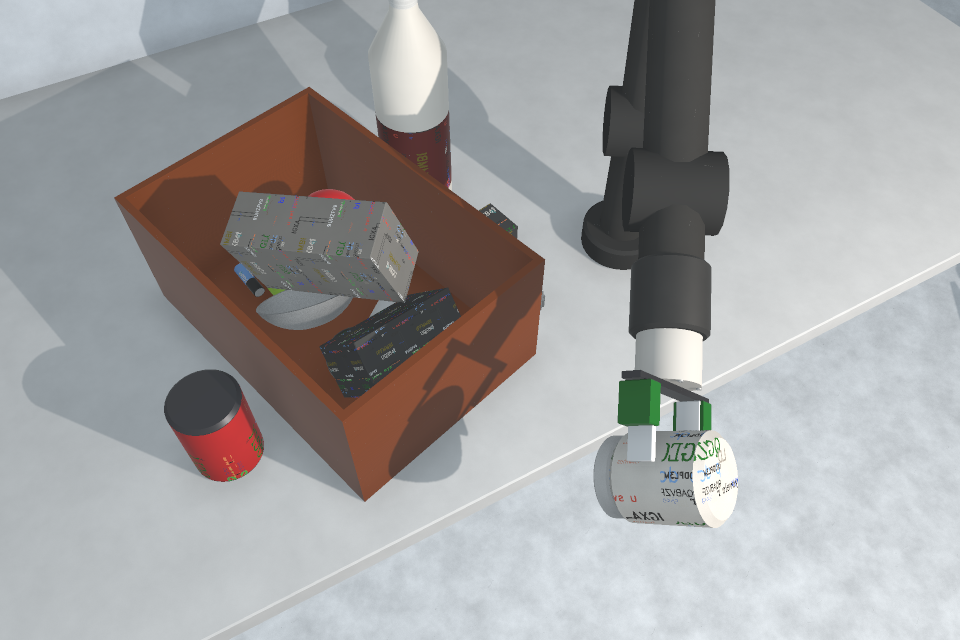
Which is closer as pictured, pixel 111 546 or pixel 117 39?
pixel 111 546

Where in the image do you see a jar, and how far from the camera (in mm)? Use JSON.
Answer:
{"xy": [669, 482], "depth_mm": 625}

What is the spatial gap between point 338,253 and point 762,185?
0.64 metres

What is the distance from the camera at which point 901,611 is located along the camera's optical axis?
155.9cm

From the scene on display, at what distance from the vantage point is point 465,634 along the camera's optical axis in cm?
153.4

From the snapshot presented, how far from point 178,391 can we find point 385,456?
8.29 inches

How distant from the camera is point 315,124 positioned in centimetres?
100.0

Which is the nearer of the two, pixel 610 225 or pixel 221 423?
pixel 221 423

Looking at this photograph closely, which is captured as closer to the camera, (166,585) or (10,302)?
(166,585)

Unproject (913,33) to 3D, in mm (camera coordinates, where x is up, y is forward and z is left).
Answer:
(462, 1316, -699)

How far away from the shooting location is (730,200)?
1.10m

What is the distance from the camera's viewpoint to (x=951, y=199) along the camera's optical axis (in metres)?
1.10

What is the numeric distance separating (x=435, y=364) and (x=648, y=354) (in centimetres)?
20.6

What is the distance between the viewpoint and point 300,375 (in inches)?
28.85

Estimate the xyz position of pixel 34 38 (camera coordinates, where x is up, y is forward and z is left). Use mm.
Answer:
(407, 1180, 644)

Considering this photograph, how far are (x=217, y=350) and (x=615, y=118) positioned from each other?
1.708 feet

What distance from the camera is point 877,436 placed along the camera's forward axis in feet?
5.84

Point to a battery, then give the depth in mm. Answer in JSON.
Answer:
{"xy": [249, 280], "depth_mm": 993}

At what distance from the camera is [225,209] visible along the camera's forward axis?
38.51 inches
